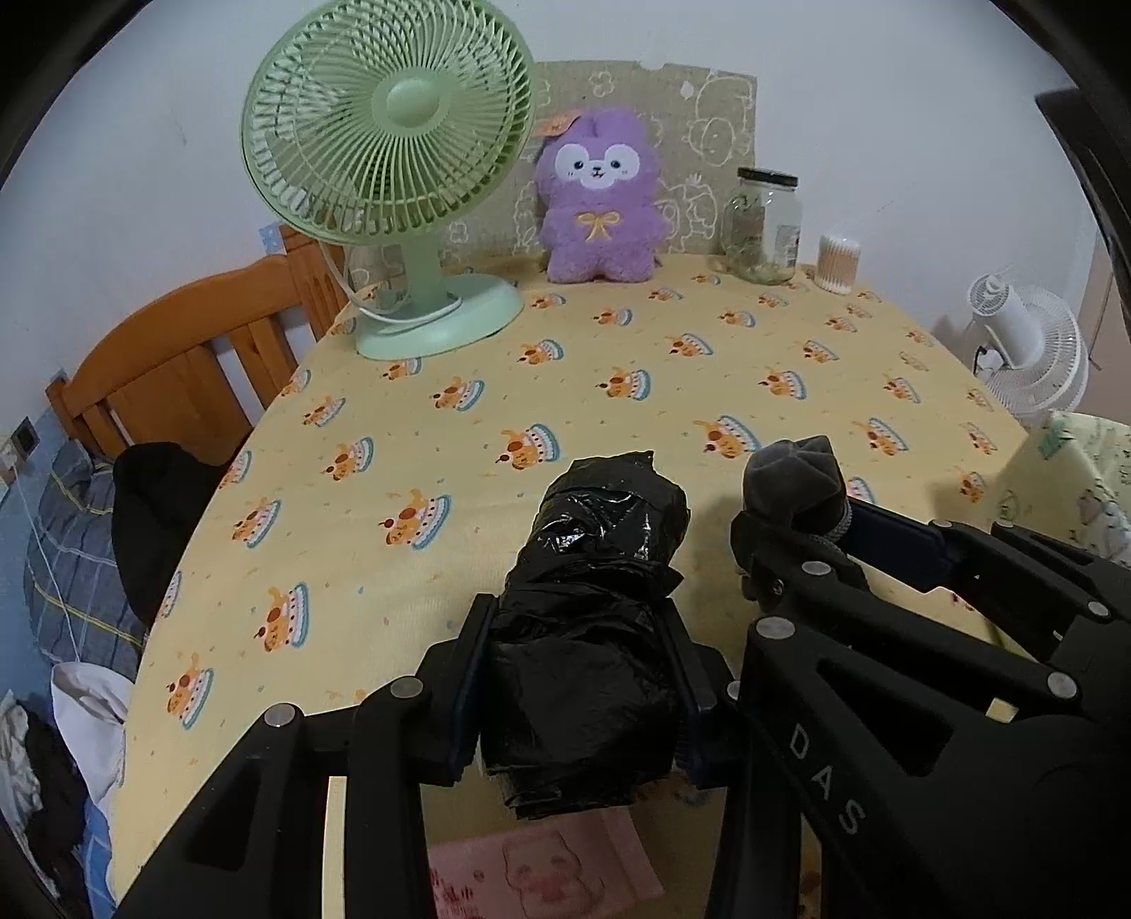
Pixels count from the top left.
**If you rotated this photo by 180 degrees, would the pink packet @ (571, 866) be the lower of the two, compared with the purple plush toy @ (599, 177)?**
No

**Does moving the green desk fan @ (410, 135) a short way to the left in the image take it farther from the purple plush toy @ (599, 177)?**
Yes

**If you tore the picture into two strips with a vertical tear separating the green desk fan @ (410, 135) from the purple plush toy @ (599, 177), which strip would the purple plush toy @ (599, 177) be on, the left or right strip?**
Right

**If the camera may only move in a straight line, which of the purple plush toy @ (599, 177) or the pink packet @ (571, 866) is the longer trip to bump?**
The purple plush toy

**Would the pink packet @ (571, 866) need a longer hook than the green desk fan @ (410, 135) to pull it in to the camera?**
No

